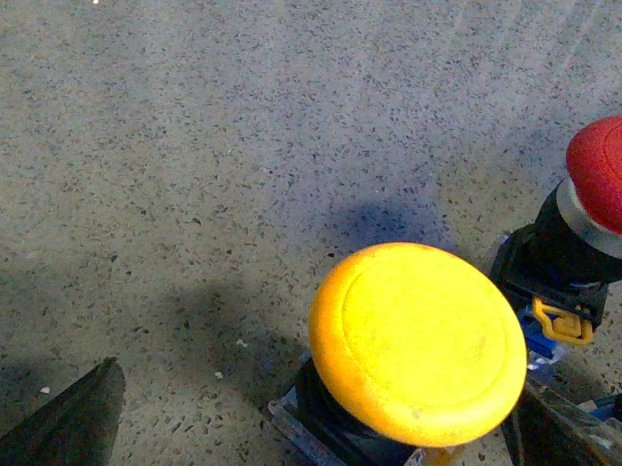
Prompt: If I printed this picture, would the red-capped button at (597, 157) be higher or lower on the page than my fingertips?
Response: higher

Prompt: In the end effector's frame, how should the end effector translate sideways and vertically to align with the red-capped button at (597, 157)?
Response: right 0.070 meters; up 0.041 meters

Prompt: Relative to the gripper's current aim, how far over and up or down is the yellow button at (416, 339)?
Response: right 0.017 meters; up 0.023 meters

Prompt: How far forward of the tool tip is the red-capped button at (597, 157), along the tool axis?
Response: 0.030 meters

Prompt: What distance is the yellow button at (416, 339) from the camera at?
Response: 0.076 meters

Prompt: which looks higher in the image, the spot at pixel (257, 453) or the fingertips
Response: the fingertips

